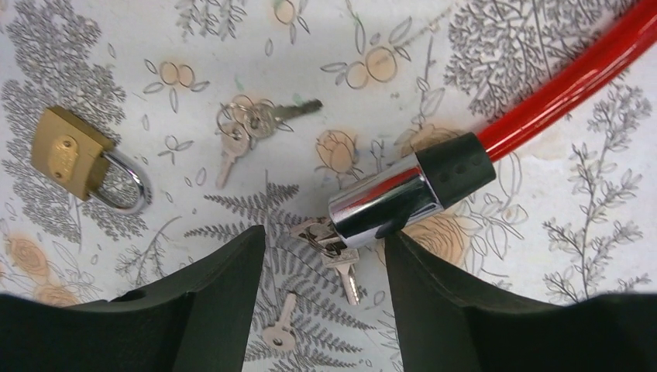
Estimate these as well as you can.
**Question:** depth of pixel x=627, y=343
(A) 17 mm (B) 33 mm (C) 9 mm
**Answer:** (B) 33 mm

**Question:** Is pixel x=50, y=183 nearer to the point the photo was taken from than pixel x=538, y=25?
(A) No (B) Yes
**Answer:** (A) No

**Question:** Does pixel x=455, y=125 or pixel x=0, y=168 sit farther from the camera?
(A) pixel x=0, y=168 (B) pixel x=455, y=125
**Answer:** (A) pixel x=0, y=168

